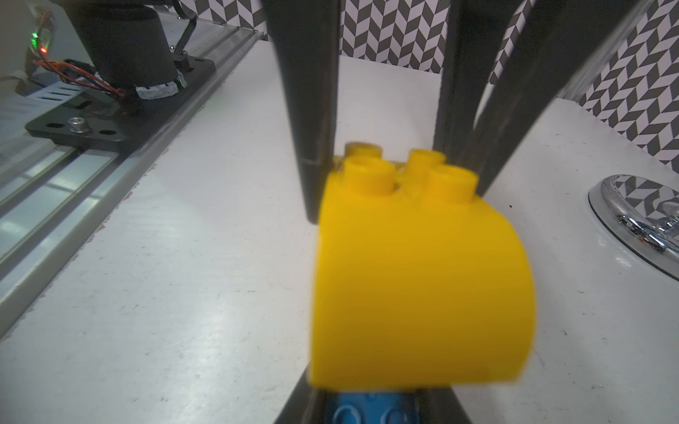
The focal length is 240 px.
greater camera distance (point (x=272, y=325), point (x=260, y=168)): point (x=260, y=168)
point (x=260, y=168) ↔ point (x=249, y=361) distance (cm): 14.2
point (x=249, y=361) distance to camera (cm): 11.3
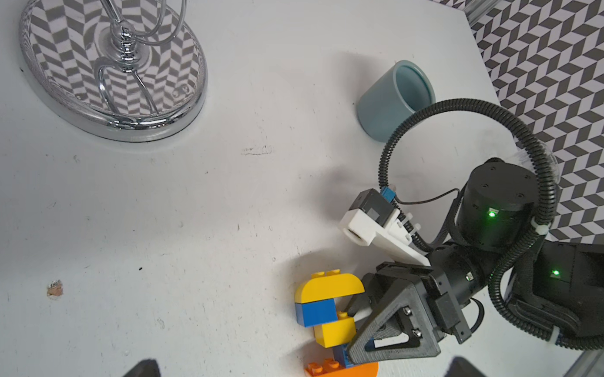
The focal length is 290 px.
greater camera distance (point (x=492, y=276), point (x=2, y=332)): point (x=492, y=276)
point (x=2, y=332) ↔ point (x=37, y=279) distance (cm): 3.4
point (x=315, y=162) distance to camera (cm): 36.4
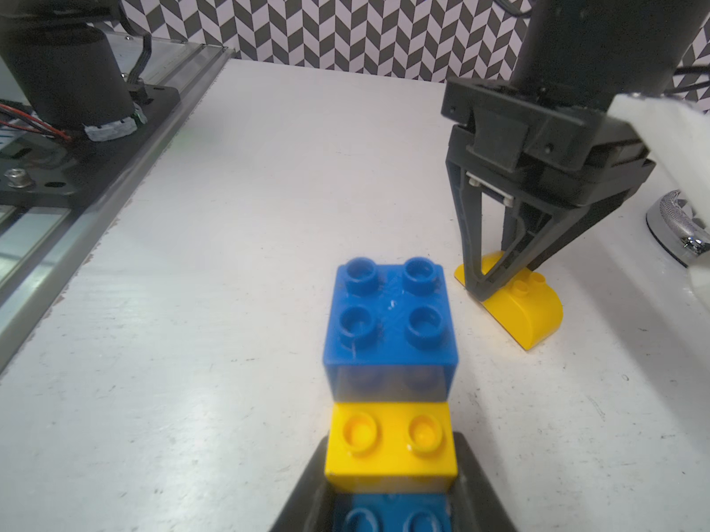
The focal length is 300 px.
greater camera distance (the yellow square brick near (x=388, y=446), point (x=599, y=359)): point (x=599, y=359)
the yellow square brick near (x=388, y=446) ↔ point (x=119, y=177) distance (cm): 25.2
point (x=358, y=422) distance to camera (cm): 6.7
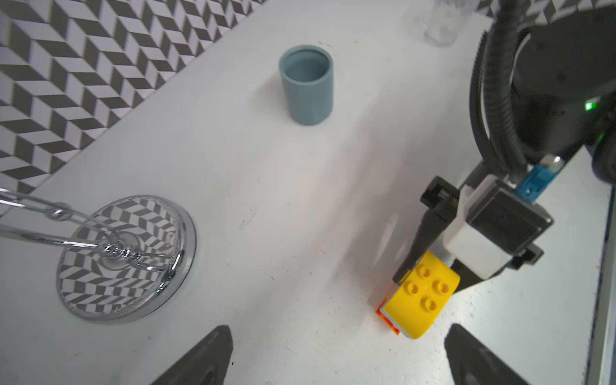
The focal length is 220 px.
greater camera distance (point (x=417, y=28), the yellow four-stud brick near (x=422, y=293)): point (x=417, y=28)
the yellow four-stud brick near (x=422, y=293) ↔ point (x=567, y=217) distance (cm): 27.1
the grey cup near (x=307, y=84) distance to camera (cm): 28.8
